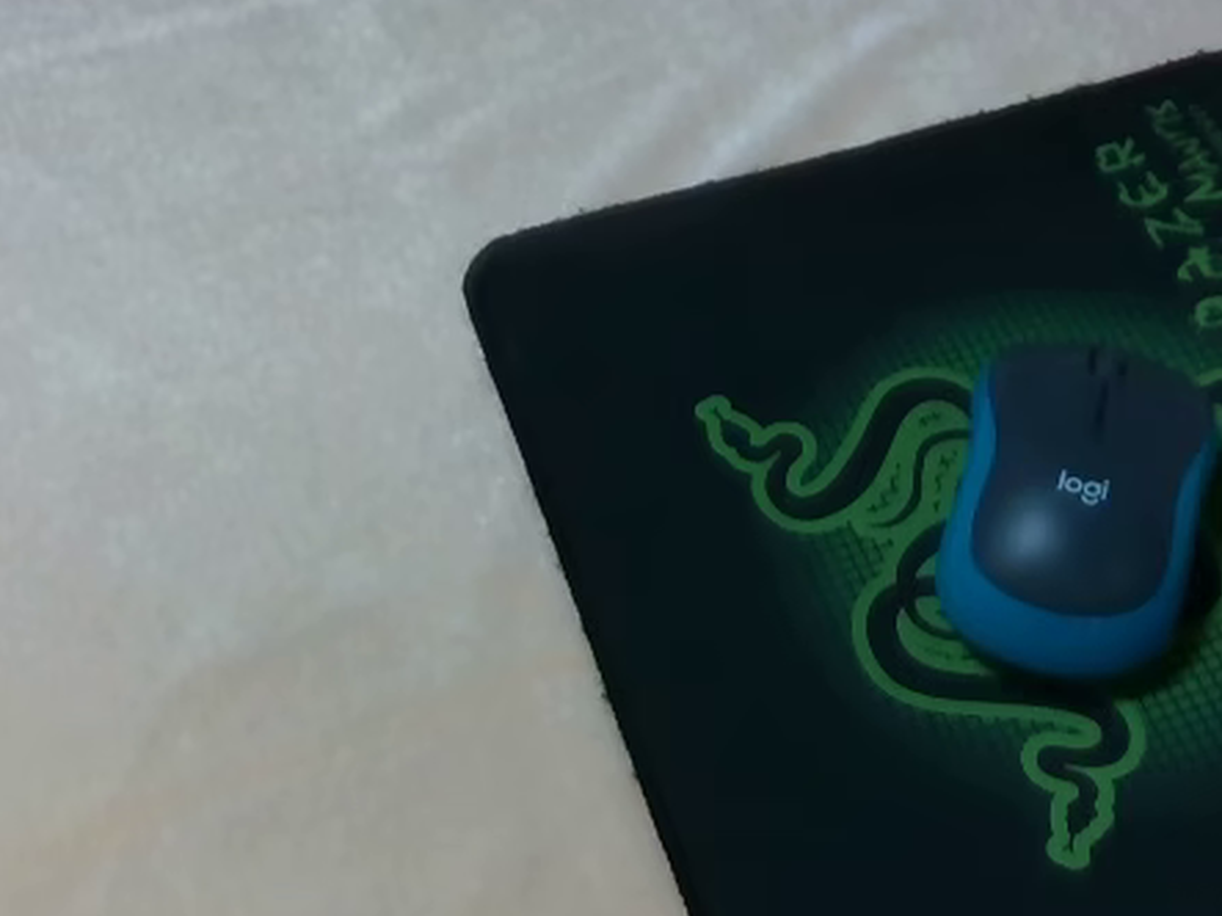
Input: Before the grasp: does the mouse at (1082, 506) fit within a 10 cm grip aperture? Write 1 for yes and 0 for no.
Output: 1
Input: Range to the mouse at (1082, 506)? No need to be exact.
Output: ~14 in.
